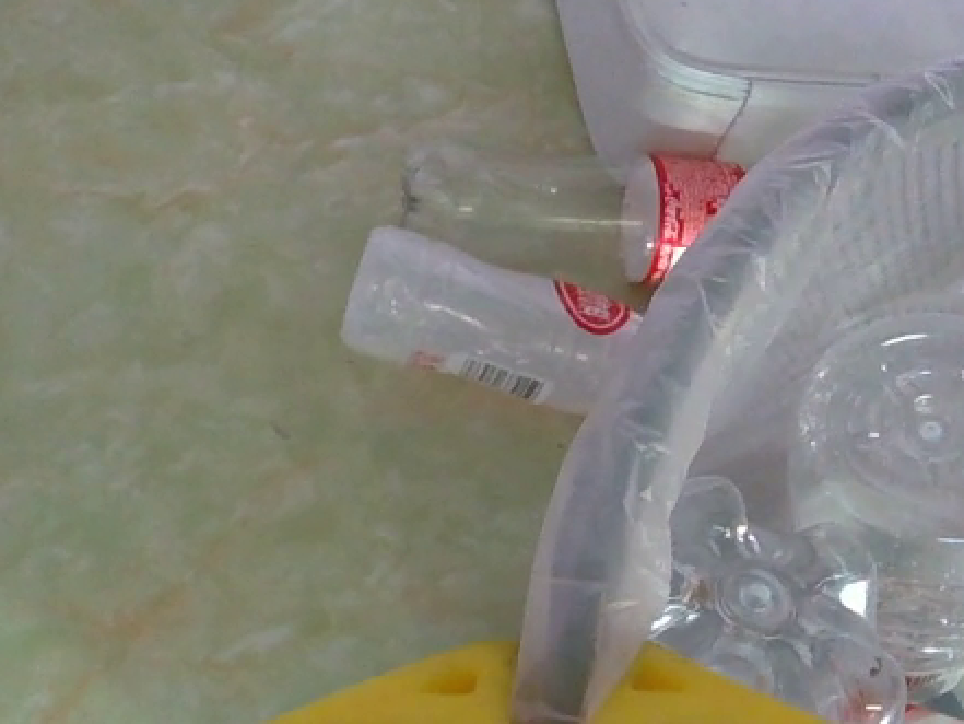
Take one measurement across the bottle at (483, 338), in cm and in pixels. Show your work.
True size ≈ 4.8 cm
Edges: (471, 379), (505, 273)
Size in pixels = sqrt((505 - 471)^2 + (379 - 273)^2) = 111 px
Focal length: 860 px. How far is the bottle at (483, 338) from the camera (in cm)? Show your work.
Depth = focal length * true size / size in pixels = 860 * 4.8 / 111 = 37.2 cm
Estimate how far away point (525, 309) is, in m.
0.361
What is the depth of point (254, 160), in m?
0.432
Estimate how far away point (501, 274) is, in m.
0.370
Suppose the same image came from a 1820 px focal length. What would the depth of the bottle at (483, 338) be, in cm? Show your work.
Depth = focal length * true size / size in pixels = 1820 * 4.8 / 111 = 78.7 cm
